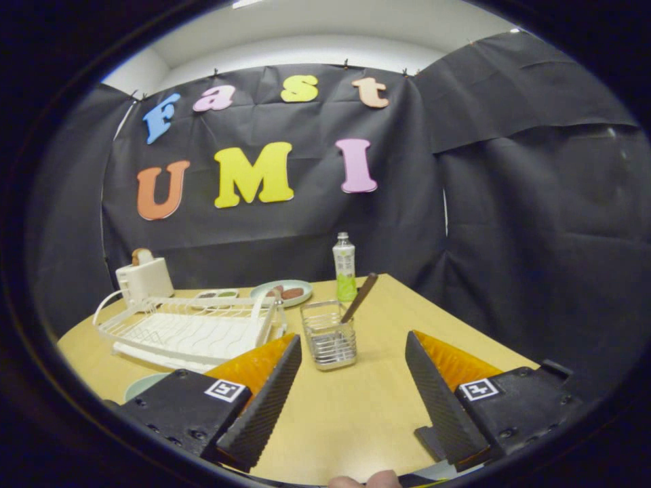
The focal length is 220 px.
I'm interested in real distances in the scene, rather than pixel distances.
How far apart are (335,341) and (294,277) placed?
62.7 centimetres

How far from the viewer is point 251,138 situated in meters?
0.849

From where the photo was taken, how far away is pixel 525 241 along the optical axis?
0.532 meters

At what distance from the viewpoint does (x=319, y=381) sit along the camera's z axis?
275 millimetres

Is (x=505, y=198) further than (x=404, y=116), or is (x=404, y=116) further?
(x=404, y=116)

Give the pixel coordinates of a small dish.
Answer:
[218,295]

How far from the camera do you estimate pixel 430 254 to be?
96.7cm

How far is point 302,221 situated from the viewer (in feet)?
2.968

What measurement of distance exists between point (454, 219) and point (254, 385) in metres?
1.063

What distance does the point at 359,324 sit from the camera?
1.521ft

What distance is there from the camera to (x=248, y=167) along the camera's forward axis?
0.858 m

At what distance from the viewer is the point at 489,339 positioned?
0.296m

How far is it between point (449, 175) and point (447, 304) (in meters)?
0.759

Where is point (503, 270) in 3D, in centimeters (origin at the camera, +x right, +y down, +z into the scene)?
(68.9, 11.8, 63.8)

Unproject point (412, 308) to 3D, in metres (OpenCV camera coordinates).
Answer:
(0.218, 0.191, 0.503)

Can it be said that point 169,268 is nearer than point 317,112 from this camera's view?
Yes

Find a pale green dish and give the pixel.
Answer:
(284, 293)

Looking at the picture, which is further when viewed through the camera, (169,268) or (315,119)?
(315,119)

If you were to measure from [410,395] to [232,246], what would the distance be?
852 millimetres
